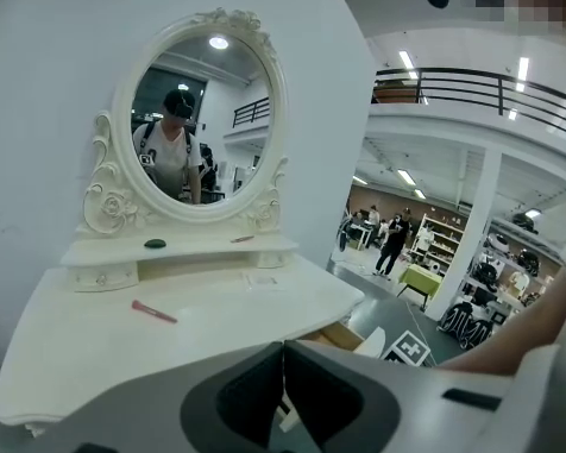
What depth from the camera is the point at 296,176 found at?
782 millimetres

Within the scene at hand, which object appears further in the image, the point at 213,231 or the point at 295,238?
the point at 295,238

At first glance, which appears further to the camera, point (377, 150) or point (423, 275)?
point (377, 150)

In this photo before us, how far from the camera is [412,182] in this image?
4128 millimetres

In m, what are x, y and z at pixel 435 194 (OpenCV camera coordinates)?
(4.471, -1.081, 4.416)

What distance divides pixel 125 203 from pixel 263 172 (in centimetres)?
45.8

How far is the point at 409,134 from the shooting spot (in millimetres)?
2358

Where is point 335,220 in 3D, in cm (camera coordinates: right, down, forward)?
(33.3, -4.1, 111.7)

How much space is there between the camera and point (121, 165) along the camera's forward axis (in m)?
0.36

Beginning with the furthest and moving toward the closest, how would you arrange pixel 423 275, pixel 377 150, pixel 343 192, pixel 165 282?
pixel 377 150 → pixel 423 275 → pixel 343 192 → pixel 165 282

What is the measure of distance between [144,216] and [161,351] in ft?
1.22

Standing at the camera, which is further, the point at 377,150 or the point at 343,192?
the point at 377,150

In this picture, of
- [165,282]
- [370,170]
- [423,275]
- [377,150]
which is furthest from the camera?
[370,170]

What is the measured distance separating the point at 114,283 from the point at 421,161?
4841 millimetres

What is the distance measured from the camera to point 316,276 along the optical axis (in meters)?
0.68

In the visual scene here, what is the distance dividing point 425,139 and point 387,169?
1943 mm

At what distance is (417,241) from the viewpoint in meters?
4.67

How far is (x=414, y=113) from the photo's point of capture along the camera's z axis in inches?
83.66

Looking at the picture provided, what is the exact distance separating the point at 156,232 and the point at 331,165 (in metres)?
0.84

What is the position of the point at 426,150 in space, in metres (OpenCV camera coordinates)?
(2.621, -1.488, 2.762)

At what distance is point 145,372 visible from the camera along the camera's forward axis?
0.18 meters

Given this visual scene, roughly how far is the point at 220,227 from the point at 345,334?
1.809 feet

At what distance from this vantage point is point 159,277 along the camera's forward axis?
435 millimetres
